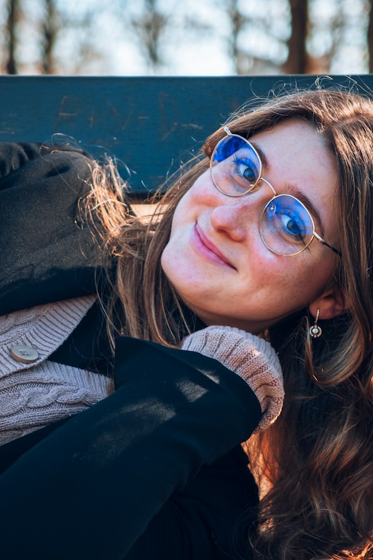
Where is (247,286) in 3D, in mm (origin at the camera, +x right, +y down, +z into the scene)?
(114, 13, 1659)

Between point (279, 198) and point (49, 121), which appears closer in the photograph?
point (279, 198)

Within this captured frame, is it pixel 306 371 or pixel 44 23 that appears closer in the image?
pixel 306 371

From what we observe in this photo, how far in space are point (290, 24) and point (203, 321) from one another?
7886 mm

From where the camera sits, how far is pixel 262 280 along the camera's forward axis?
166 centimetres

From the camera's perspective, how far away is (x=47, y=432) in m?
1.56

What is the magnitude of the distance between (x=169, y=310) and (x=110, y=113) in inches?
28.1

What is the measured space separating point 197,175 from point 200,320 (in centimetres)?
34

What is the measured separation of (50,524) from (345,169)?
84 centimetres

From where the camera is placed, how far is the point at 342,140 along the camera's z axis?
5.54 feet

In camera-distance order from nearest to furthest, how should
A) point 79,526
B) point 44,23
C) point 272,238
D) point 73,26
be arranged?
1. point 79,526
2. point 272,238
3. point 44,23
4. point 73,26

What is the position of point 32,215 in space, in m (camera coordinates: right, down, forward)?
(-0.31, -0.13, 1.82)

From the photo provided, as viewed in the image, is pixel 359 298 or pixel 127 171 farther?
pixel 127 171

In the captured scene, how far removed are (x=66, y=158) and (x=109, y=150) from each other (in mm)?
310

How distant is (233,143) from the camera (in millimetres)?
1762

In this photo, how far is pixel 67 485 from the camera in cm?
129

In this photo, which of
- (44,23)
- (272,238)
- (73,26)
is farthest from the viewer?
(73,26)

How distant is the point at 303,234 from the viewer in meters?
1.65

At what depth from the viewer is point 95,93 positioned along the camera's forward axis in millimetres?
2330

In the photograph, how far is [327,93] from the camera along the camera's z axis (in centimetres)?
185

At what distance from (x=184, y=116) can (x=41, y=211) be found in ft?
2.05

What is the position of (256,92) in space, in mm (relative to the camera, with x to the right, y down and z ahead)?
(179, -476, 2322)

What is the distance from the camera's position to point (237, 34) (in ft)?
56.1
